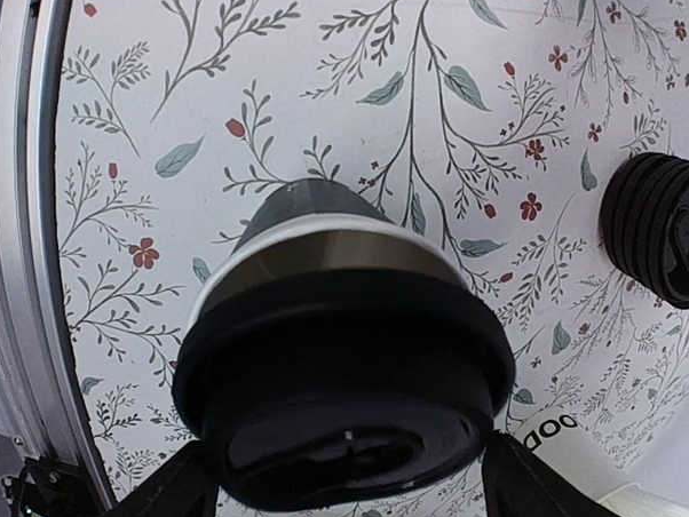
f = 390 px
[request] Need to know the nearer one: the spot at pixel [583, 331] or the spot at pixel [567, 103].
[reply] the spot at pixel [567, 103]
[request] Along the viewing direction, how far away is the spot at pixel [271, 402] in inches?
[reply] roughly 2.5 inches
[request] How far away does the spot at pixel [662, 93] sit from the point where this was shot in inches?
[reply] roughly 7.8 inches
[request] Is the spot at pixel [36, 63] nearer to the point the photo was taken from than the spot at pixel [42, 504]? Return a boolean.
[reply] true
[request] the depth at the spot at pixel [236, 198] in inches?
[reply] roughly 7.6 inches
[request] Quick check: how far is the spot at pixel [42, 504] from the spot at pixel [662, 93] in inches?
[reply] roughly 26.3 inches
